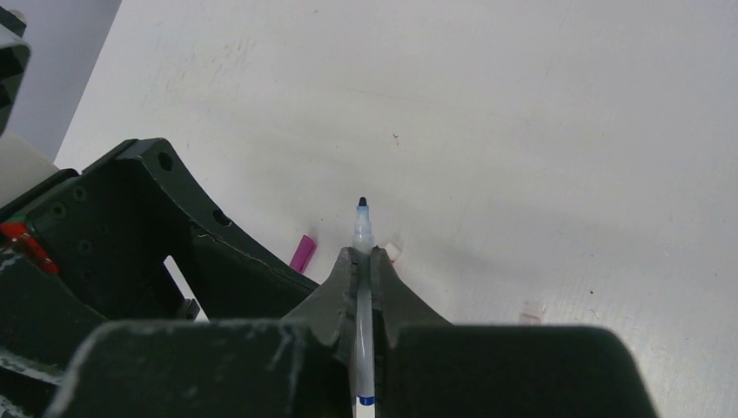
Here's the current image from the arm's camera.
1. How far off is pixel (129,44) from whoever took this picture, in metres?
0.510 m
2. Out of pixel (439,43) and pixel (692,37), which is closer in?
pixel (692,37)
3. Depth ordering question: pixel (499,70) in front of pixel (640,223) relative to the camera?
nope
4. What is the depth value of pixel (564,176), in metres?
0.269 m
